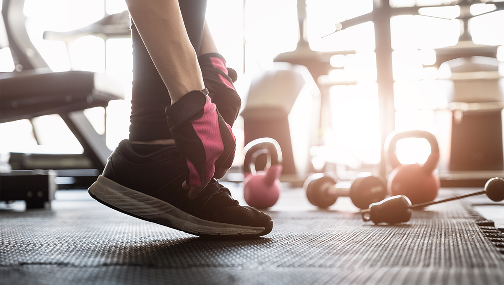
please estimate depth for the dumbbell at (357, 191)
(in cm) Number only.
132.1
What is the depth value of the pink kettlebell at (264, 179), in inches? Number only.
57.1
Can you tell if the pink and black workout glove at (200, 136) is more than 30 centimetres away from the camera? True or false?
true
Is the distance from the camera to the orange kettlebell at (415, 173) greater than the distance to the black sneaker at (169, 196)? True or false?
true
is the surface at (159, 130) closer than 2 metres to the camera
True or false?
true
